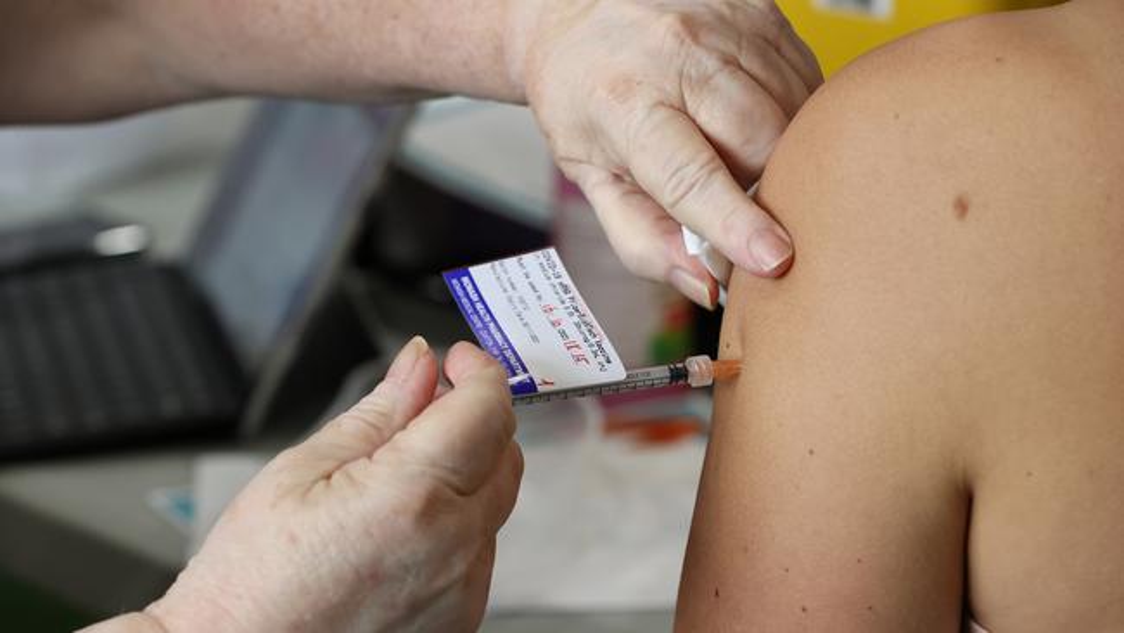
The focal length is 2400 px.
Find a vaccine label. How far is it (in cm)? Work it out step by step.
Position in the image: (535, 322)
Edge pixels: (457, 268), (613, 381)
Size in the image = √((613 - 457)² + (381 - 268)²) = 193 px
Physical size ≈ 6.8 cm
Depth = focal length × physical size / size in the image = 2400 × 6.8 / 193 = 84.6 cm
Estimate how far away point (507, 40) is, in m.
1.010
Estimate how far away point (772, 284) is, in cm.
82.8
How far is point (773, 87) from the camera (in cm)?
91.3
